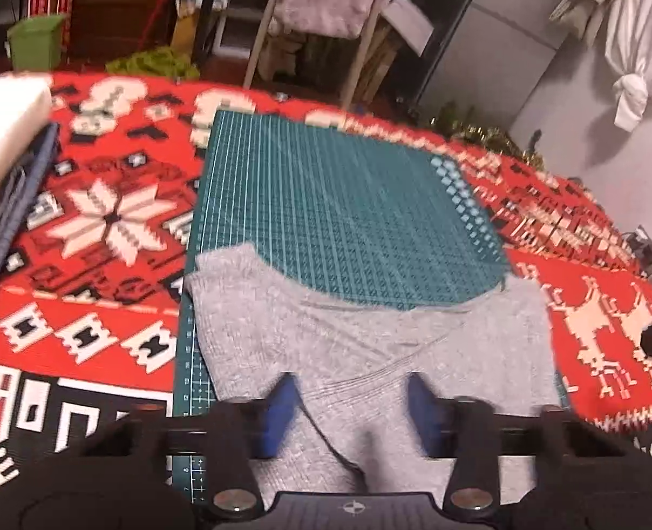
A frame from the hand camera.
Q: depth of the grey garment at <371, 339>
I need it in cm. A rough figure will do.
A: 24 centimetres
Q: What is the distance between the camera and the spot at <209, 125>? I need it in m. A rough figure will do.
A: 0.37 metres
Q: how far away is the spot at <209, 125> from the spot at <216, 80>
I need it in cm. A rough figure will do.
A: 124 centimetres
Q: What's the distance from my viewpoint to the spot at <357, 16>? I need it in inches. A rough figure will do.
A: 39 inches
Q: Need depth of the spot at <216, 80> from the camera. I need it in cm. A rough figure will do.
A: 142 centimetres
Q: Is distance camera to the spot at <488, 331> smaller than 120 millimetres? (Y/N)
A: N
